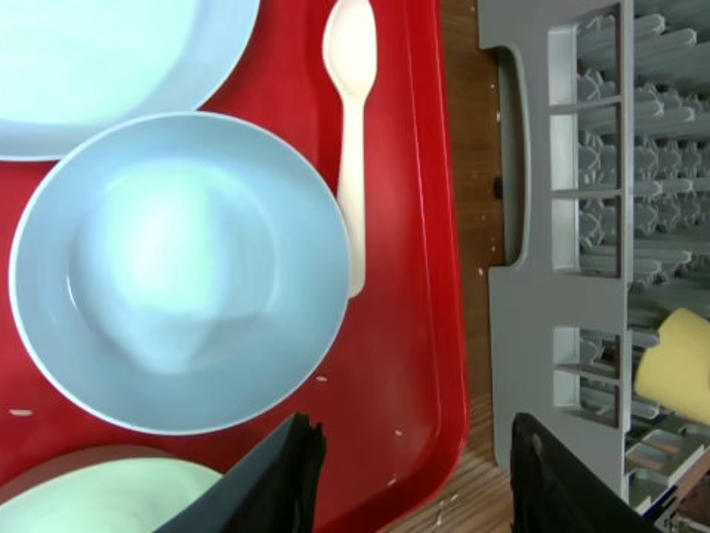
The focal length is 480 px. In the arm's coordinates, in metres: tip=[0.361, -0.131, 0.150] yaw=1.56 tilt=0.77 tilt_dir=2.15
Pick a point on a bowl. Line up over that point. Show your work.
Bowl: at (179, 274)
Going straight down, the gripper lands at: (197, 323)
Error right in the picture ≈ -0.008 m
Error up in the picture ≈ 0.023 m
Picture right, in the arm's axes = (cos(yaw), sin(yaw)) = (cos(1.56), sin(1.56)) = (0.011, 1.000)
Picture up, in the arm's axes = (-sin(yaw), cos(yaw)) = (-1.000, 0.011)
Move = error right · picture right + error up · picture up = -0.008 · (0.011, 1.000) + 0.023 · (-1.000, 0.011) = (-0.023, -0.008) m
Goal = tip + move = (0.361, -0.131) + (-0.023, -0.008) = (0.338, -0.139) m
Distance to move = √((-0.023)² + (-0.008)²) = 0.024 m
Lined up before the move (within 0.02 m)? 0.024 ≥ 0.02, so no
